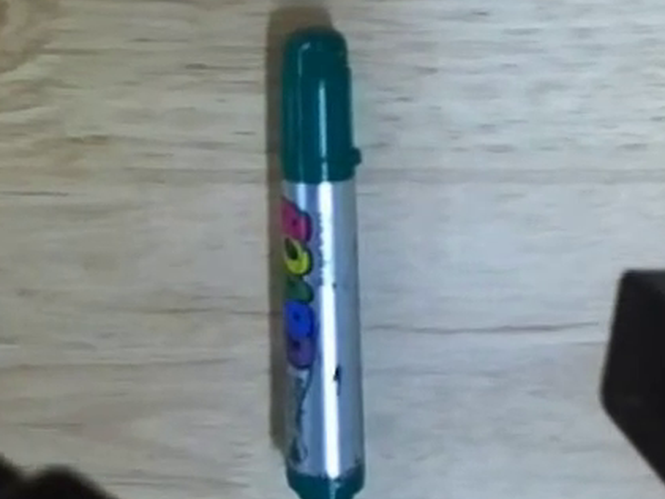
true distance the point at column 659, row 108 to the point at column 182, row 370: 13.0 cm
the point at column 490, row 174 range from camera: 28.9 cm
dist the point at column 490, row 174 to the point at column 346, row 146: 4.0 cm
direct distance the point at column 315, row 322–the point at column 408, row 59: 6.5 cm
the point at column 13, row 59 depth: 26.4 cm
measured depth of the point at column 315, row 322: 27.9 cm
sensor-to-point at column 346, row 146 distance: 26.8 cm
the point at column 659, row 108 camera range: 28.8 cm
